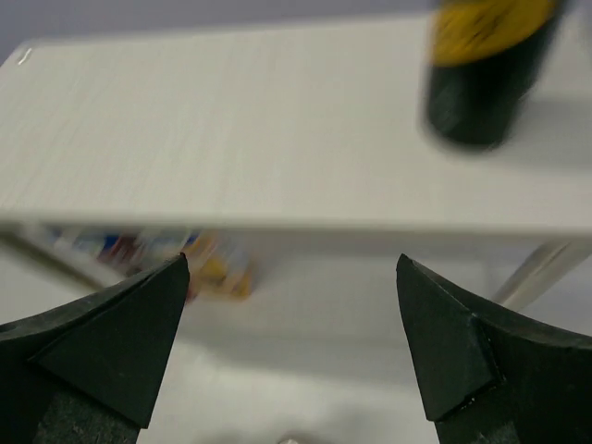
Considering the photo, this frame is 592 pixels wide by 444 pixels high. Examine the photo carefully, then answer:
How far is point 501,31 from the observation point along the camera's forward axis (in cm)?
14.3

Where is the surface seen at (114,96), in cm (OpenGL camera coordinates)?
(-15.9, 10.4, -30.3)

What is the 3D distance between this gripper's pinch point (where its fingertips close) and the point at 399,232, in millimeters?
81

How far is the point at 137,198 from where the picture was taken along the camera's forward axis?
24.2cm

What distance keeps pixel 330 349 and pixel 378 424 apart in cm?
11.0

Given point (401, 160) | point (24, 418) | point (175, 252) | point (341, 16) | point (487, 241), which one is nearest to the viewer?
point (24, 418)

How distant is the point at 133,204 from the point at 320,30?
20.8cm

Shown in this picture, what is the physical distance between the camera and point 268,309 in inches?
19.08

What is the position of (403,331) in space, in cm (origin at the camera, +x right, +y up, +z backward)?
(12.3, -13.7, -44.5)

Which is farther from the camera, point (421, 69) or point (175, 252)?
point (175, 252)

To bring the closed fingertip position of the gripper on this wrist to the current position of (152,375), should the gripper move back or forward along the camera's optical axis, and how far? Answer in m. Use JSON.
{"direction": "back", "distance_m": 0.033}

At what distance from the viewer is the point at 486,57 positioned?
15.5 centimetres

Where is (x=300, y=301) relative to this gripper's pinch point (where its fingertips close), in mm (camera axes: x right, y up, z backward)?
(1, -89, -336)

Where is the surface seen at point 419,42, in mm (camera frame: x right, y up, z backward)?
(90, 138, -280)

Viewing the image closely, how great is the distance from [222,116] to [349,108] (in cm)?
9.4

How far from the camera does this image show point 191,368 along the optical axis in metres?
0.523

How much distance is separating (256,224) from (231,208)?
2.1cm

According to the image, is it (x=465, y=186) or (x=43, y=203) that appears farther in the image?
(x=43, y=203)

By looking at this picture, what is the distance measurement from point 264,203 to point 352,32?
0.573ft

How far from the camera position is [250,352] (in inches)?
20.58

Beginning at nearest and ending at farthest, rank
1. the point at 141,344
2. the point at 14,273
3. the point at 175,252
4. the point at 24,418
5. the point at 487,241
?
the point at 24,418 → the point at 141,344 → the point at 487,241 → the point at 175,252 → the point at 14,273

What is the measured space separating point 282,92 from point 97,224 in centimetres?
16.0

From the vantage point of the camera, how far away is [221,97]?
0.282m

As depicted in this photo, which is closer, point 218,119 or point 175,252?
point 218,119

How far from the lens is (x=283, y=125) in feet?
0.843

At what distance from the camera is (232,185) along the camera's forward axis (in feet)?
0.775

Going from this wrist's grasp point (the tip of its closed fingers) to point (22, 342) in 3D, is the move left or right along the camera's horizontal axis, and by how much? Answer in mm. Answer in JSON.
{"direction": "left", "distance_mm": 45}
